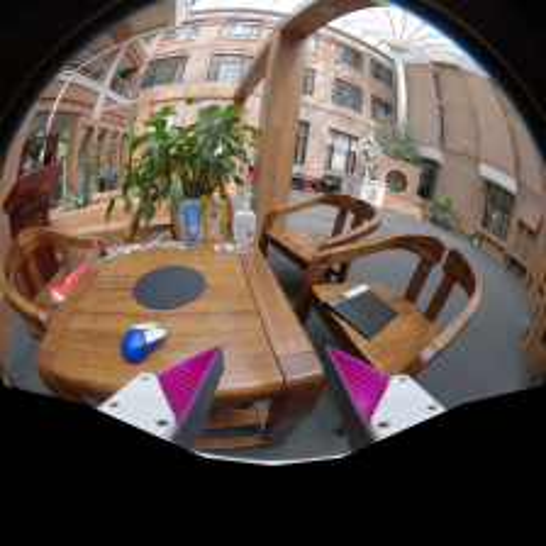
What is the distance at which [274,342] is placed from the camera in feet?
1.36

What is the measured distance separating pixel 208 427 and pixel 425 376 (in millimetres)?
1228

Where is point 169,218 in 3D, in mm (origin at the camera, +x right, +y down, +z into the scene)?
(-952, -497, 1748)

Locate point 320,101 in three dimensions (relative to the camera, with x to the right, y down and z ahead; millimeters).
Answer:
(1700, -6170, 5645)

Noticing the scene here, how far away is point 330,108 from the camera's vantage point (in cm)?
584.7

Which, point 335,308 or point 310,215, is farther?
point 310,215

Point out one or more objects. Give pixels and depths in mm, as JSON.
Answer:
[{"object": "wooden table", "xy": [232, 318], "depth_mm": 466}, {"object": "potted plant", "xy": [186, 159], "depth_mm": 1010}]

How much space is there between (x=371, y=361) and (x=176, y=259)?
2.352 feet

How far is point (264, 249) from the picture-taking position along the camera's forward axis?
1.68 metres

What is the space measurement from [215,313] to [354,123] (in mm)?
8906

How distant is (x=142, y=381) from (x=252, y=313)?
15.87 inches

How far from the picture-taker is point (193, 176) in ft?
3.50

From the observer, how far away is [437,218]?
5.79m

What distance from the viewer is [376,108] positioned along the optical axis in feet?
19.61

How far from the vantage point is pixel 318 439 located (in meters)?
0.66

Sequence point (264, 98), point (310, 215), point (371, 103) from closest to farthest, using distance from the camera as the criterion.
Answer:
1. point (264, 98)
2. point (310, 215)
3. point (371, 103)

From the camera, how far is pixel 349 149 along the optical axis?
22.694 ft

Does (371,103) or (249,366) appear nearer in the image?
(249,366)
